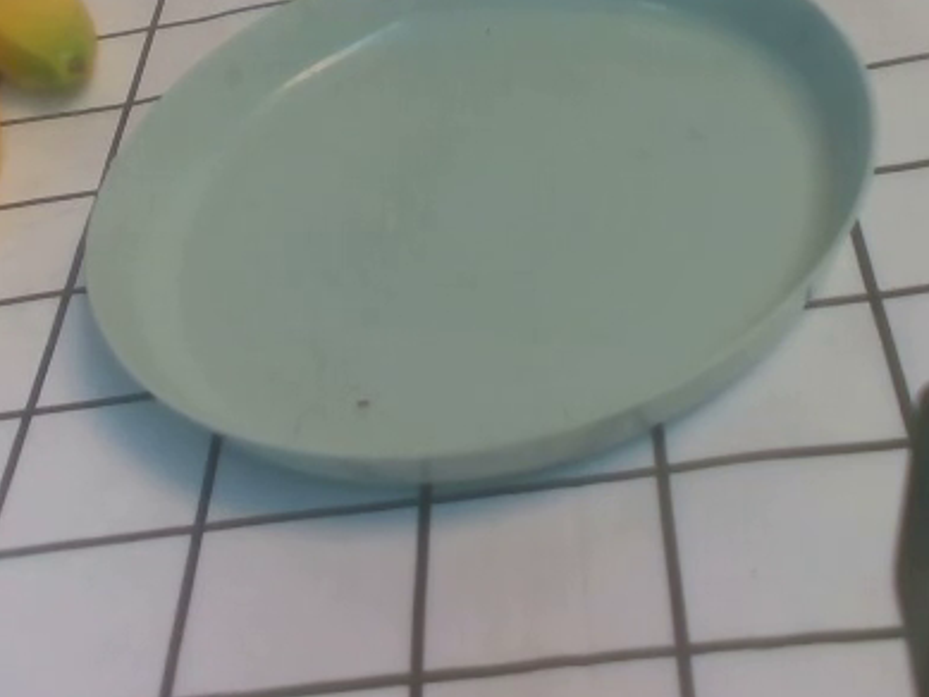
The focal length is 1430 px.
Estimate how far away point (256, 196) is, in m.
0.362
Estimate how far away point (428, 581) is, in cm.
26.8
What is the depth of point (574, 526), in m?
0.271
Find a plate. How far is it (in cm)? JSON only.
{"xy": [493, 199], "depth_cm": 34.3}
